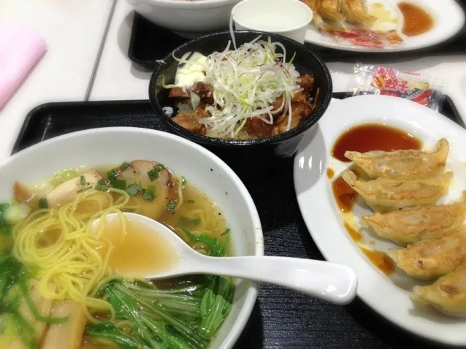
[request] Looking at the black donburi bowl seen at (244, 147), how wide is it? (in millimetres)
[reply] Something like 130 mm.
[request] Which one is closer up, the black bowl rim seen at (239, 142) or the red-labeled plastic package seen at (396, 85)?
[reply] The black bowl rim, by the look of it.
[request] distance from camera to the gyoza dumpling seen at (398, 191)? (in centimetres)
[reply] Approximately 45.2 cm.
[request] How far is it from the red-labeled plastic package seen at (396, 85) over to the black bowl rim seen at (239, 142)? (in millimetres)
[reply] Looks like 200 mm.
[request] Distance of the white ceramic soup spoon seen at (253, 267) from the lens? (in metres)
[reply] The camera is 0.335 m from the white ceramic soup spoon seen at (253, 267).
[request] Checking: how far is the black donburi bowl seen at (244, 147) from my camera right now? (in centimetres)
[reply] 41.1 cm from the camera.
